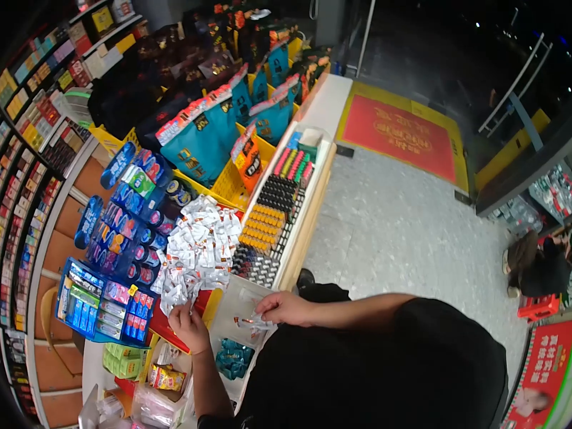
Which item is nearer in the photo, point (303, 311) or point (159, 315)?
point (303, 311)

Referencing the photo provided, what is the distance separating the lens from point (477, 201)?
1.438 metres

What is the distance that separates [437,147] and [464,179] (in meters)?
0.433

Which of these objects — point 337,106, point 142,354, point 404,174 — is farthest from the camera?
point 404,174

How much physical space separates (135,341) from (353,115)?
2297mm

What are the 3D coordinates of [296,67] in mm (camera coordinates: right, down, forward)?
(34, -609, 754)

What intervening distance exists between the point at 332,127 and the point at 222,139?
48.0 centimetres

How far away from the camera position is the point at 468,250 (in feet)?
4.449

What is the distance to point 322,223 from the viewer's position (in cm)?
155.3

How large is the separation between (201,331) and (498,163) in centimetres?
265.9

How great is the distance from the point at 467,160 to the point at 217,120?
232.9cm

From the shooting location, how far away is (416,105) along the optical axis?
1975 millimetres

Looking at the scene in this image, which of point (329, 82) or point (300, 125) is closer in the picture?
point (300, 125)

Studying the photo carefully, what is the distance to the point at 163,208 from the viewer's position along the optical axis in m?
0.657

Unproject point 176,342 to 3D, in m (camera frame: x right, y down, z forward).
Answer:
(-0.307, 0.346, 0.470)

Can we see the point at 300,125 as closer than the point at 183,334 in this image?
No

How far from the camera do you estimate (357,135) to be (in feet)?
6.158

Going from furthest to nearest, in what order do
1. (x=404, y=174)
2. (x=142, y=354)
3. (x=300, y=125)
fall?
1. (x=404, y=174)
2. (x=300, y=125)
3. (x=142, y=354)

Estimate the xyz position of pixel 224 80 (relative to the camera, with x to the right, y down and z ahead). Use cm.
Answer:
(-19.3, -40.6, 55.7)

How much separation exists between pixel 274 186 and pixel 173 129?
33.0cm

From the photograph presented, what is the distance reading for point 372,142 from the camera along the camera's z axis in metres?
1.833

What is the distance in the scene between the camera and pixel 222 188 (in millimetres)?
651

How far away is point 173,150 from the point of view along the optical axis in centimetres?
49.7
